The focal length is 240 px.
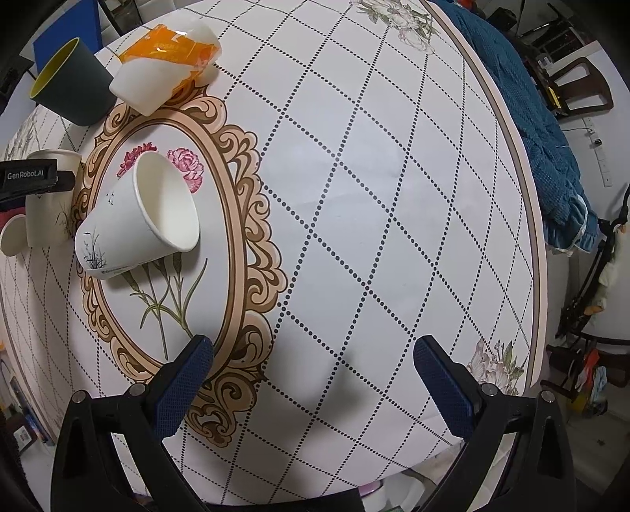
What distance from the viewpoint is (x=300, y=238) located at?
0.19 metres

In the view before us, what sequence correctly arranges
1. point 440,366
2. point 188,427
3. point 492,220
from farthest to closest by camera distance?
point 492,220 > point 188,427 > point 440,366

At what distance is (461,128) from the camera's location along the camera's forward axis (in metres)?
0.20

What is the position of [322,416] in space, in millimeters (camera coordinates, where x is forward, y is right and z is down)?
(200, 8, 140)

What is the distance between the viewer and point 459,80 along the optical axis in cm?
20.2

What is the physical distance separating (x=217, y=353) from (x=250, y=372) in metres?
0.03

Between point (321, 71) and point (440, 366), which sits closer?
point (440, 366)

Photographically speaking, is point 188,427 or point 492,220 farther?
point 492,220

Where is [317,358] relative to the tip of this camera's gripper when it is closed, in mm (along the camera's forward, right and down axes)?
(67, 2, 40)

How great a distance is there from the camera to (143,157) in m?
0.11

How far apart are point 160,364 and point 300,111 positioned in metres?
0.26

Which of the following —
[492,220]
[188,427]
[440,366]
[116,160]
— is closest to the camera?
[440,366]

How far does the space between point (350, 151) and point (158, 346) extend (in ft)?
0.79

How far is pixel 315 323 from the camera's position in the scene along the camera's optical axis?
0.19 meters

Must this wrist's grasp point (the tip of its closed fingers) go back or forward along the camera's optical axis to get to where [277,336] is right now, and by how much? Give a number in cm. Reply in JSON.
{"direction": "forward", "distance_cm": 6.2}

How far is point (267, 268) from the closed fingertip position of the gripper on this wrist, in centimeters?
7.8

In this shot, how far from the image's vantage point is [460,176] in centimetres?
20.5

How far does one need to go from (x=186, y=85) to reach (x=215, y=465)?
39.2 cm

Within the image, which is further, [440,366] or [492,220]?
[492,220]

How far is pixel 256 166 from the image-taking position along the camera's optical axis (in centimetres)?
18.2

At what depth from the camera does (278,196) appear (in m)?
0.19

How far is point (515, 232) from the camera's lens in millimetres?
218

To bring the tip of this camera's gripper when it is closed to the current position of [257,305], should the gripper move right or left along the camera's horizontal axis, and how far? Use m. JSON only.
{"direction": "left", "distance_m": 0.045}

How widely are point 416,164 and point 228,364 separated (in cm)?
24.5

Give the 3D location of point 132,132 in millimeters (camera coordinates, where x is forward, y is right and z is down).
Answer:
(164, -180, -134)

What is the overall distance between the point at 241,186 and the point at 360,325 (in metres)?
0.15

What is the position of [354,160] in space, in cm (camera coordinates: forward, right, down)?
(19.1, 3.5, -9.1)
